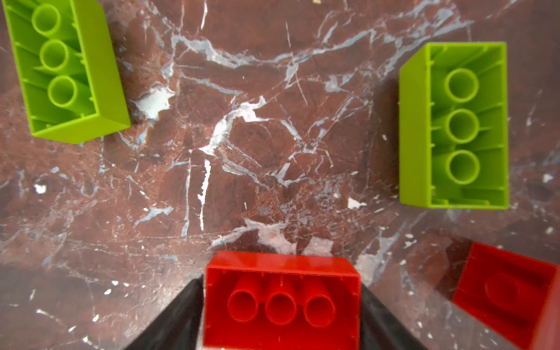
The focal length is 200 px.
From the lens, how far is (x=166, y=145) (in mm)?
107

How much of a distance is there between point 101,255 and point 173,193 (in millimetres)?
50

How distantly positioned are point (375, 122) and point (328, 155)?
30 millimetres

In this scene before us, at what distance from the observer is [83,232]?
0.354ft

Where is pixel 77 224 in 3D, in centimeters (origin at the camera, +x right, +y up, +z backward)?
(-10.7, -2.5, -10.8)

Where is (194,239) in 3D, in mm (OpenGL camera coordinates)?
(-42, -32, -106)

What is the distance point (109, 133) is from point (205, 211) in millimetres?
63

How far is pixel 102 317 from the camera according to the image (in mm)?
107

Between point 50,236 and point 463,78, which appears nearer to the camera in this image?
point 463,78

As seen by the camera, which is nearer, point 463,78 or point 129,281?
point 463,78

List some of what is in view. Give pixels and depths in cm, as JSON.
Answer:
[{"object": "red lego", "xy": [281, 299], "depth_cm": 8.6}]

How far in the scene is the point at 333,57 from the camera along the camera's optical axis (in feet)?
0.346

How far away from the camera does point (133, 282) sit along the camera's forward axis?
0.106 meters

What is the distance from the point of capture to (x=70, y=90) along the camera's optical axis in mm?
92

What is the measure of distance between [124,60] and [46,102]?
0.040 metres

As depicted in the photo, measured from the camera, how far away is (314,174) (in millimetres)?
104

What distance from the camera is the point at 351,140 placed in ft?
0.342

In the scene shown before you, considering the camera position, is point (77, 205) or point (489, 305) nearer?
point (489, 305)
